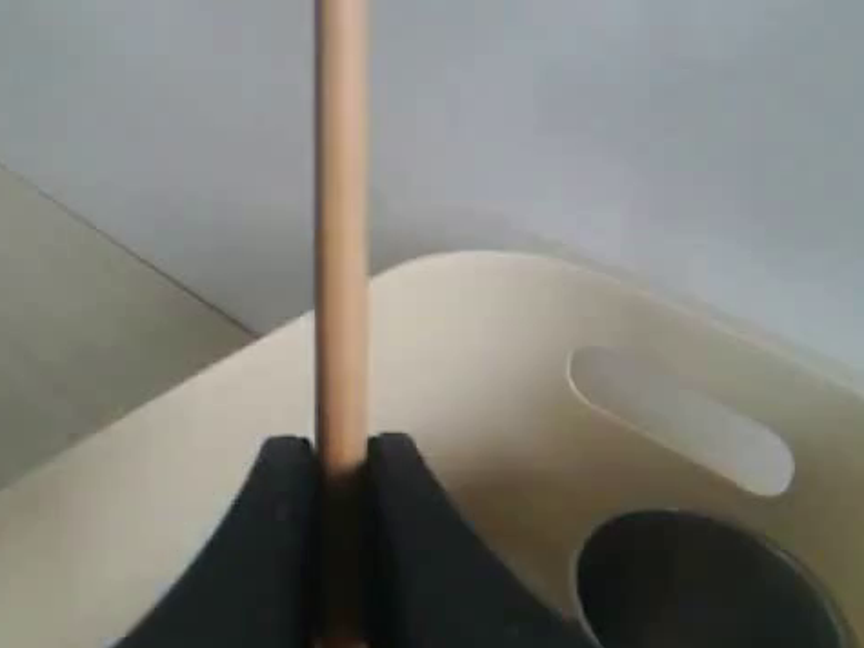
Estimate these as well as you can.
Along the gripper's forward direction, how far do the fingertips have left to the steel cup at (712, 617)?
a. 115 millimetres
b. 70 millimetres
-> a
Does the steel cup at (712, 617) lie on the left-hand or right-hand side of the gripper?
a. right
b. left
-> a
